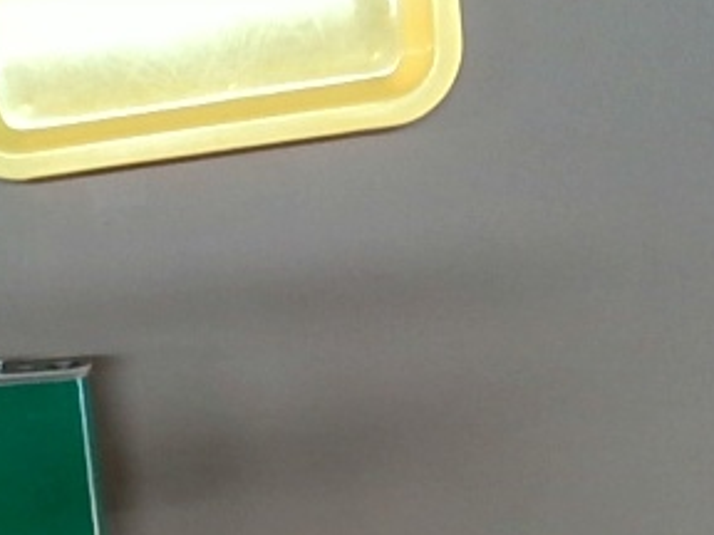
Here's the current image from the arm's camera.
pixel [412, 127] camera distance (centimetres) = 54
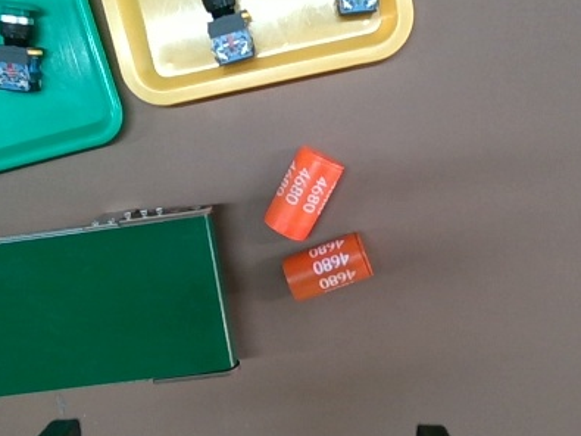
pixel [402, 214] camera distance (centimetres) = 57
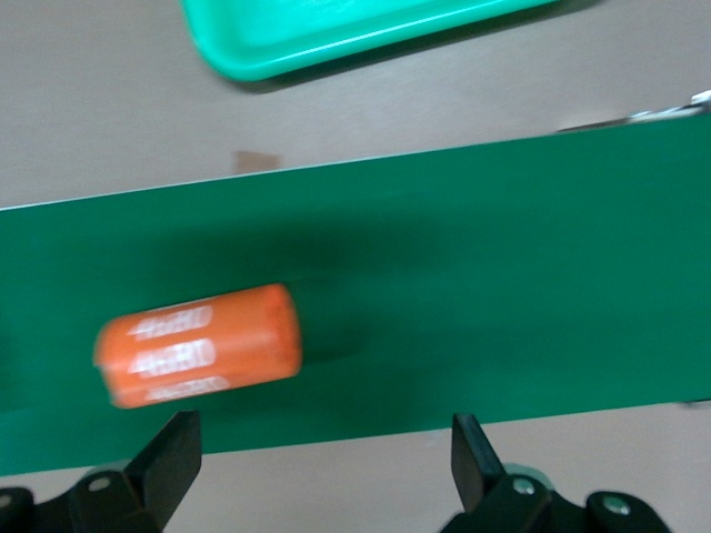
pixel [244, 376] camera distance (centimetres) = 18
